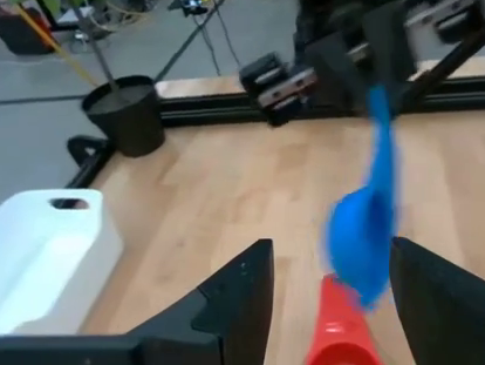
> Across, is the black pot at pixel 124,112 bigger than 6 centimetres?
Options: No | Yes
Yes
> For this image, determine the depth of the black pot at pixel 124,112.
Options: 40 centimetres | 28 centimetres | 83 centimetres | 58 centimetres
58 centimetres
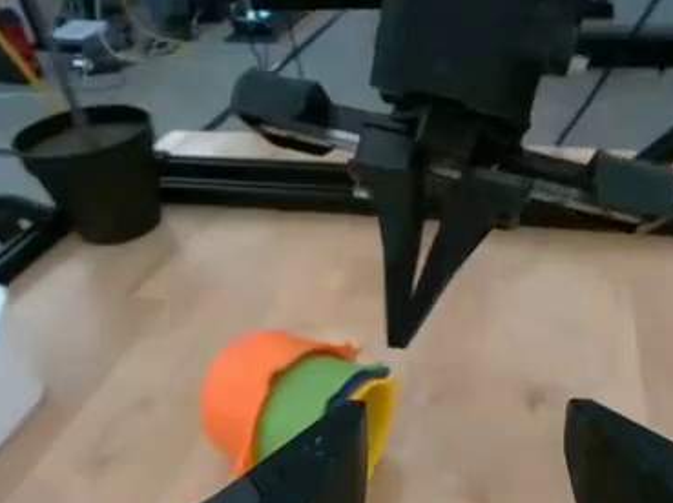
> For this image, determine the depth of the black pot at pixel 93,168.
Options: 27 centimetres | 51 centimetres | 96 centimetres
51 centimetres
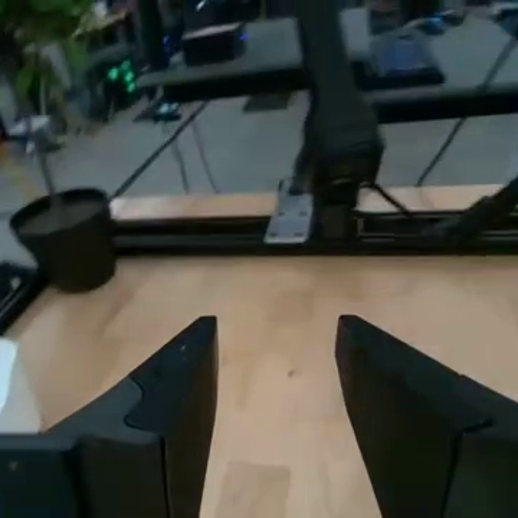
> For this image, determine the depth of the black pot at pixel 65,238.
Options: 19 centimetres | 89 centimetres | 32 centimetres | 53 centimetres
53 centimetres
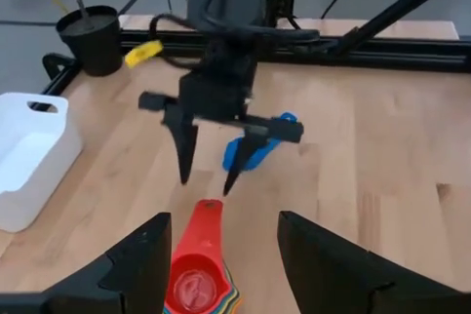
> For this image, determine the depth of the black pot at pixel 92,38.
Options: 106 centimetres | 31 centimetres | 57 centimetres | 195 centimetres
57 centimetres
